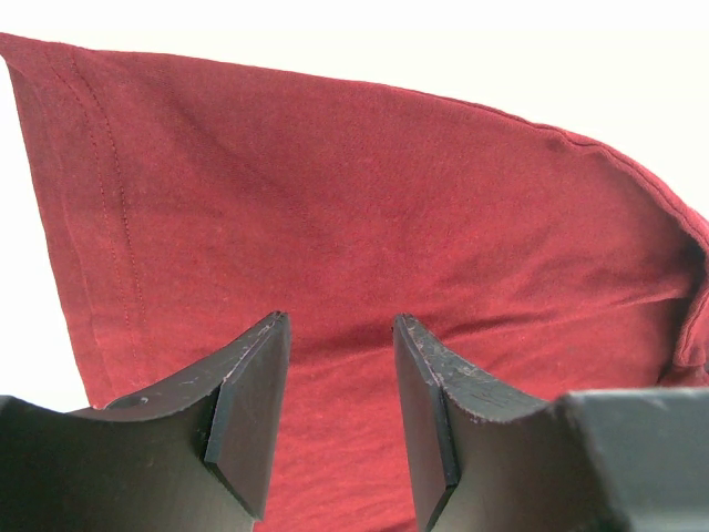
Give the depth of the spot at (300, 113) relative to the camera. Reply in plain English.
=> Measured from the camera, the spot at (300, 113) is 15.5 cm away.
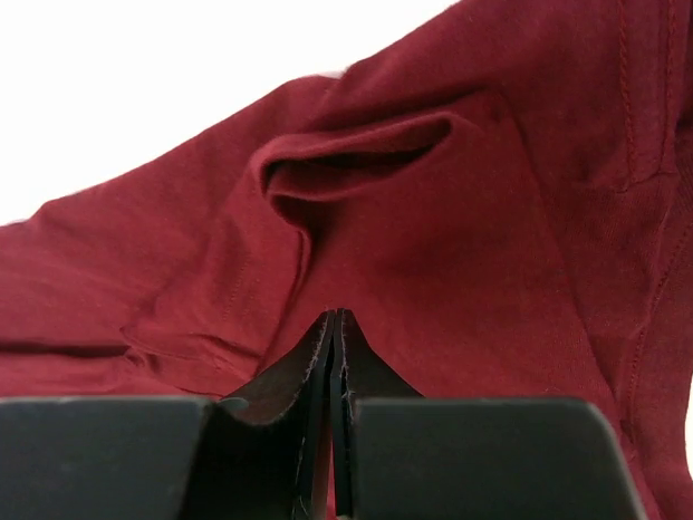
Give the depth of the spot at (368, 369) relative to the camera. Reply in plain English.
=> Measured from the camera, the spot at (368, 369) is 9.2 cm away.
